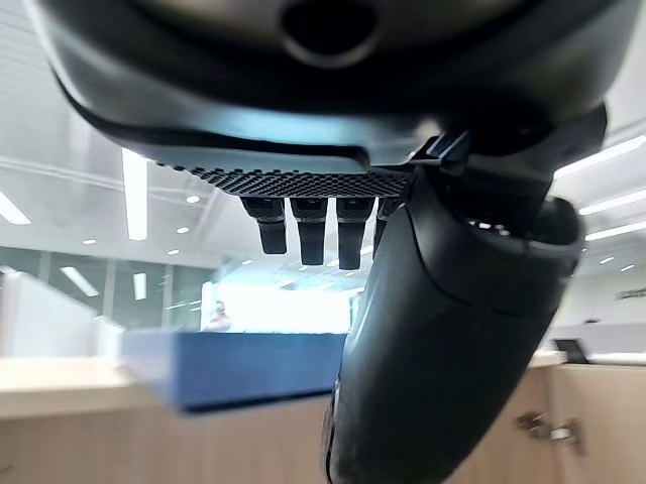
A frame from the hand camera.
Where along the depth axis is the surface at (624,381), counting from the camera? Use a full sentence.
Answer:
From where the picture was taken, the surface at (624,381) is about 440 mm away.
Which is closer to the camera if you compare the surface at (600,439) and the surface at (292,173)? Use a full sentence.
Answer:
Looking at the surface at (600,439) and the surface at (292,173), the camera sits closer to the surface at (292,173).
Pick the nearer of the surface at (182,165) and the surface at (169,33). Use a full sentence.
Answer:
The surface at (182,165) and the surface at (169,33) differ in depth, and the closer of them is the surface at (169,33).
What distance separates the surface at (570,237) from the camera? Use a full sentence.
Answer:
The z-distance from the camera to the surface at (570,237) is 56 mm.
